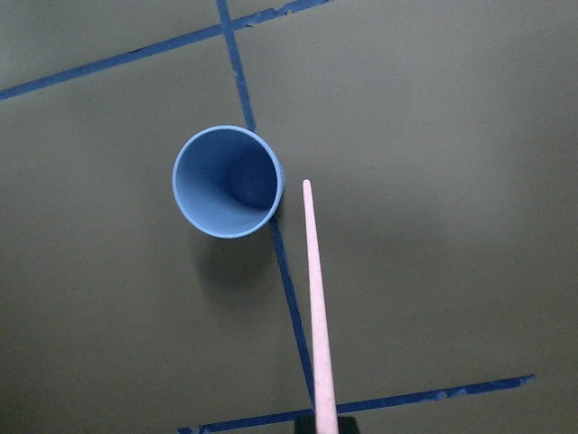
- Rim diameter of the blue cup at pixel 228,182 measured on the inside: 8 centimetres
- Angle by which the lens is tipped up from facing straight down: 10 degrees
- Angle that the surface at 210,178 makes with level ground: 82 degrees
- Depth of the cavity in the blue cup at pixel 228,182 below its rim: 11 centimetres
